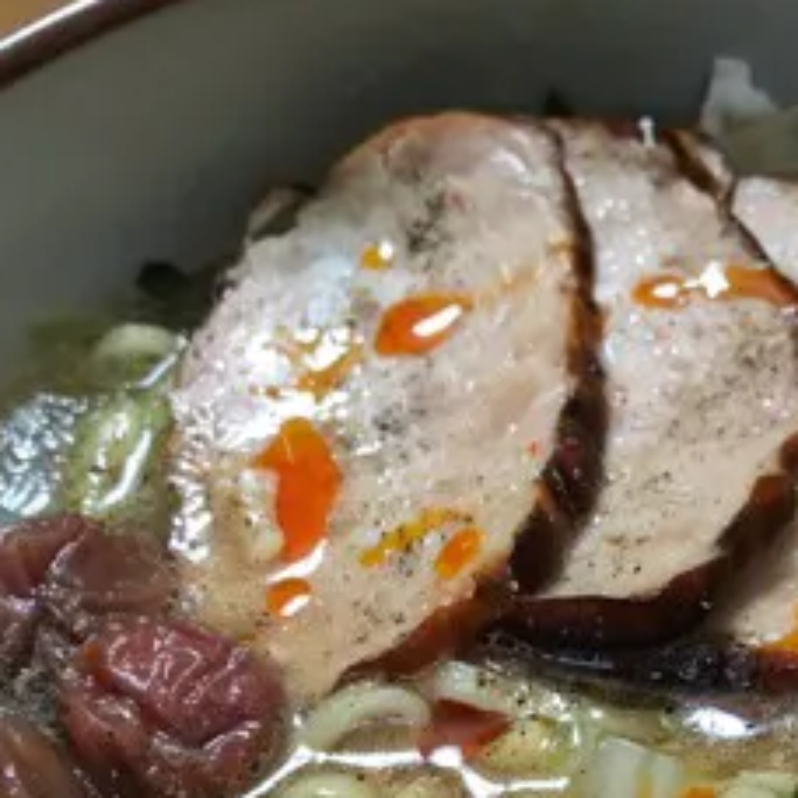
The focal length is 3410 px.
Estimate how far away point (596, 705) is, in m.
0.294
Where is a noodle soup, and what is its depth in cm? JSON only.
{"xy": [726, 719], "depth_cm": 29.5}
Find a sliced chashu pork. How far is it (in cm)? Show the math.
Pixel: (393, 400)
Endpoints: (288, 680), (505, 120)
Size in the image = sqrt((505 - 288)^2 + (680 - 120)^2) = 601 px
True size ≈ 5.5 cm
Depth = focal length * true size / size in the image = 3410 * 5.5 / 601 = 31.2 cm
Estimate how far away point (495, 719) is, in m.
0.291
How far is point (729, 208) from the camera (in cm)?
33.3
